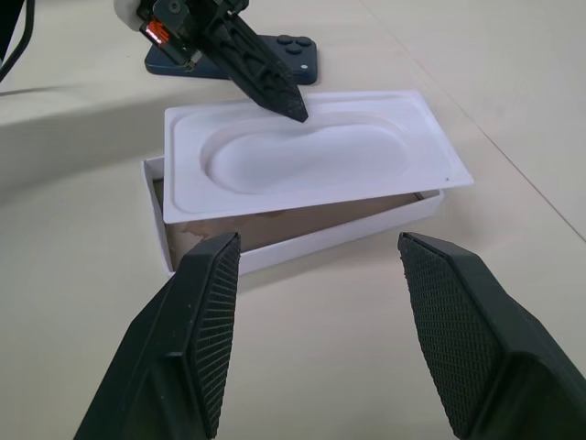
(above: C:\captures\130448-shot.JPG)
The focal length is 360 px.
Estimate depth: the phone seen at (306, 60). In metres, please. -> ~0.330 metres
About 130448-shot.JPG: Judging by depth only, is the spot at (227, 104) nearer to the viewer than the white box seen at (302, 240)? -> No
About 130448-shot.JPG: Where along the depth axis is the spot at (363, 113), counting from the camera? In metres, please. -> ~0.234 metres
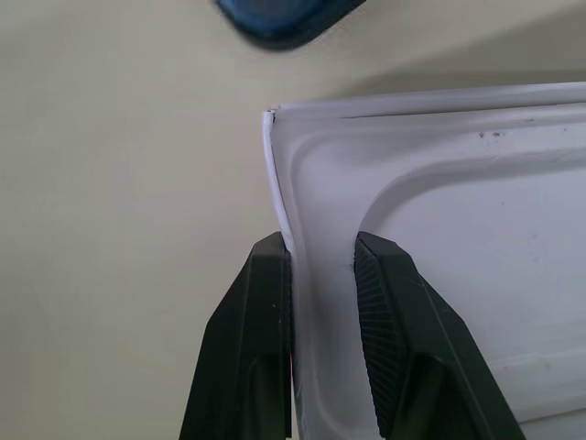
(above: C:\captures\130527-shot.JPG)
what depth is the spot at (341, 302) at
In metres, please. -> ~0.092 metres
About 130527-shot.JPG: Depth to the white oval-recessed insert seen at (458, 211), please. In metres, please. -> ~0.112 metres
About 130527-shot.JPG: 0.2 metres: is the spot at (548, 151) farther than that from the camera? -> No
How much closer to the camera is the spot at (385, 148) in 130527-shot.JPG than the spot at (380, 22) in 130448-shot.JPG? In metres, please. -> 0.309 metres
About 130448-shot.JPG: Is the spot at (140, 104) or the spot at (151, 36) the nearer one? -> The spot at (151, 36)
